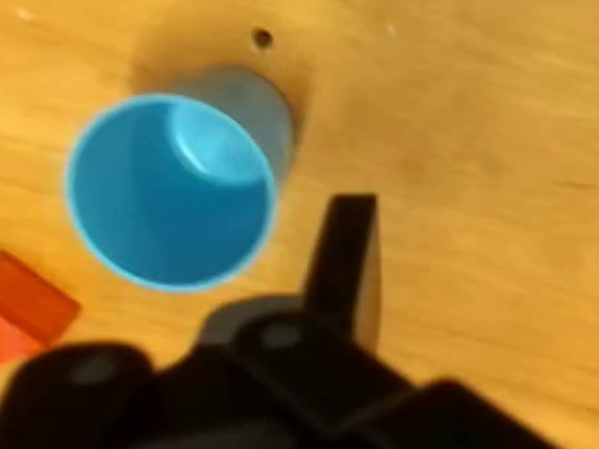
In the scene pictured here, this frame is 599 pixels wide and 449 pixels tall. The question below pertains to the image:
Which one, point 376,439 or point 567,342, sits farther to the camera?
point 567,342

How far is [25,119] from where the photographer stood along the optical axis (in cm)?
49.1

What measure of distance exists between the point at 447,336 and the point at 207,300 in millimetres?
116

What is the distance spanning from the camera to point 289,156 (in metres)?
0.47

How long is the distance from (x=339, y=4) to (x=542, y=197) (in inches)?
4.87

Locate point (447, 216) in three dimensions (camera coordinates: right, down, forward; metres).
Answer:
(0.068, -0.003, 0.464)

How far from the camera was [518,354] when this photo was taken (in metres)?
0.48

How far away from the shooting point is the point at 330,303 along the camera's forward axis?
126mm

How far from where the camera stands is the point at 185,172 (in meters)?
0.47

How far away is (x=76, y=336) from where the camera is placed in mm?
528

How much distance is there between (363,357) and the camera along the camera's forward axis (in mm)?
111

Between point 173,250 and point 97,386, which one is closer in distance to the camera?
point 97,386

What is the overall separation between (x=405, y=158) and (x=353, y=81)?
0.136ft

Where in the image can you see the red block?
[11,311]

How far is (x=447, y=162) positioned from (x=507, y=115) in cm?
3.5

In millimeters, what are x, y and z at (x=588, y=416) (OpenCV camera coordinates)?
(140, 93, 487)

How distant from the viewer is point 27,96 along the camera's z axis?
1.596ft

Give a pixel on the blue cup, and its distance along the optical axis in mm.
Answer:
(182, 183), 470 mm
